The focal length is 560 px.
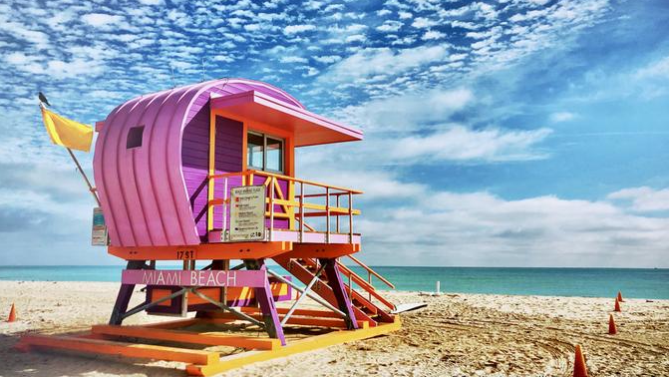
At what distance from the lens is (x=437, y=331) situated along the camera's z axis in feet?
48.5

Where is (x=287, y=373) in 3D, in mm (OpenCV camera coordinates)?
(-797, 3139, 9415)

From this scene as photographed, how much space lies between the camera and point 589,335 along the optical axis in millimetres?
14595

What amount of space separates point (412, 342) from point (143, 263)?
263 inches

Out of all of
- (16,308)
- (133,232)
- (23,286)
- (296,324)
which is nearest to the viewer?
(133,232)

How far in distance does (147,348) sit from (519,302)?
1872 centimetres

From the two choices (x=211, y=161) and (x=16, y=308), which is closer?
(x=211, y=161)

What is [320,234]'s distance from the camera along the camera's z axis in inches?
508

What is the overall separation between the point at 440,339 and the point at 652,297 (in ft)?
168

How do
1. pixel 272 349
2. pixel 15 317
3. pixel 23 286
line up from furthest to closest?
pixel 23 286 > pixel 15 317 > pixel 272 349

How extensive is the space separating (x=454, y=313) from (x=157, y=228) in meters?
11.7

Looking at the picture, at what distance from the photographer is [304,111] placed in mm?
13238

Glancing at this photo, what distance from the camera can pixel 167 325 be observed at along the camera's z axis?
49.1 ft

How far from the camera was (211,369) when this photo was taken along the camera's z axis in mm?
9175

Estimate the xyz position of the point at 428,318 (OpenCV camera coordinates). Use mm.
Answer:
(3037, 4219, 18015)

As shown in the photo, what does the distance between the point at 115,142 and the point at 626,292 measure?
63963 millimetres

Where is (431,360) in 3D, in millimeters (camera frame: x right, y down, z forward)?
(1855, 3301, 10661)

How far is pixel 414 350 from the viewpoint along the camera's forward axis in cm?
1178

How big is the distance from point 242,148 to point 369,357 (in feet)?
17.6

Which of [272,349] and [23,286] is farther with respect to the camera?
[23,286]

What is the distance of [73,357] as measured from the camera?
11.3 m

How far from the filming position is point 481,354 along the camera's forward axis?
37.3ft

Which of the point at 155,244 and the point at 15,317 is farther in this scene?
the point at 15,317
